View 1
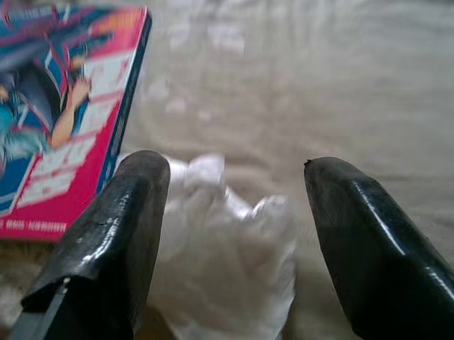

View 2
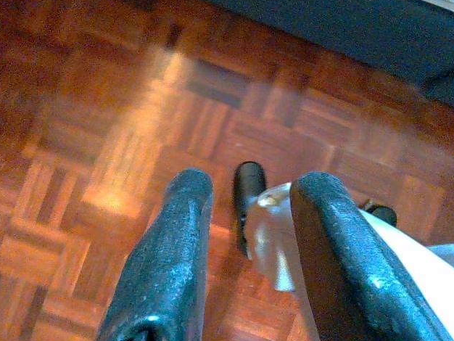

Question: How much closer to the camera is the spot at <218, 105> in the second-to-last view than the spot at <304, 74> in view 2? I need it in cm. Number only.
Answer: 44.5

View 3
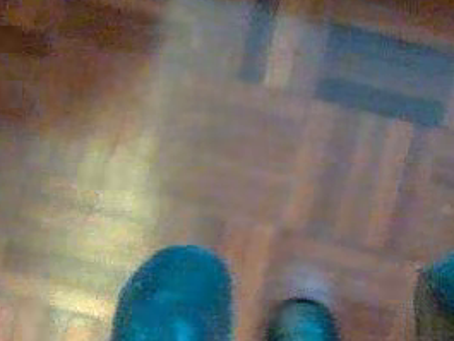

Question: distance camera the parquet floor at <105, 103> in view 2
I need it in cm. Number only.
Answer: 65.1

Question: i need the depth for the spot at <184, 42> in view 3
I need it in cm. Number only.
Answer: 67.3

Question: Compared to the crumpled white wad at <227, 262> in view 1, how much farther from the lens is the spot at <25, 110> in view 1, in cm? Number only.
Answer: 5.2

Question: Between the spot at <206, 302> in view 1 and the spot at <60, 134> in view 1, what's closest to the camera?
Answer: spot at <206, 302> in view 1

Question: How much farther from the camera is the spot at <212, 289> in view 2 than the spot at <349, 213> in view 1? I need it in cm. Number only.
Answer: 59.5

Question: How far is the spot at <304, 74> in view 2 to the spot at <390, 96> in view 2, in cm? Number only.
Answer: 20.6

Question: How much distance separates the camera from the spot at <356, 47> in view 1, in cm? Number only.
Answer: 23.6

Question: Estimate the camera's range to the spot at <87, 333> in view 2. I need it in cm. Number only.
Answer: 65.1

